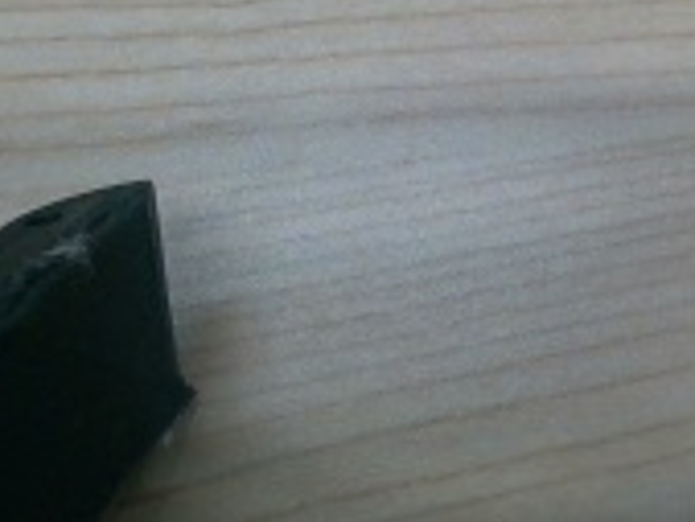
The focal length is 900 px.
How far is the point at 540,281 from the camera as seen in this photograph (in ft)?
0.338

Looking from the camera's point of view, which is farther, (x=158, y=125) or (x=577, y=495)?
(x=158, y=125)

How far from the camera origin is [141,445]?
88 mm

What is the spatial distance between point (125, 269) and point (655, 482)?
5.8 cm

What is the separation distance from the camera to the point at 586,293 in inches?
3.99

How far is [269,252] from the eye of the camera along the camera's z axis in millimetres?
111

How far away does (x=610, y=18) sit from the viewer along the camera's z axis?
0.371 feet

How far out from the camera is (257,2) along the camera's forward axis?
0.124 metres

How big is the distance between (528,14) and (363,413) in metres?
0.056

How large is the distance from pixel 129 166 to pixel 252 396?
0.112 ft

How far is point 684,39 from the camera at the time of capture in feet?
0.361

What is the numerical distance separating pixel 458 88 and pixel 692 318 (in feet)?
0.136

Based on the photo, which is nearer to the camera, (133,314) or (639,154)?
(133,314)

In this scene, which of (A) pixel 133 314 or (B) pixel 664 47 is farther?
(B) pixel 664 47

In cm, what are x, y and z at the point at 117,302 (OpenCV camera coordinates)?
(-1.9, 0.3, 8.2)

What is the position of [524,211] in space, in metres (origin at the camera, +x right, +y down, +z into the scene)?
(0.021, -0.006, 0.106)

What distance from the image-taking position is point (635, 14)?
113mm

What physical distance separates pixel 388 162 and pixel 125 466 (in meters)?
0.047

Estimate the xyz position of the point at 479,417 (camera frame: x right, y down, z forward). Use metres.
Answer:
(0.015, 0.017, 0.099)

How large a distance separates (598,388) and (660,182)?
0.087 ft

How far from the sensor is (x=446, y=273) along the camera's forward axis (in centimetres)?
10.6
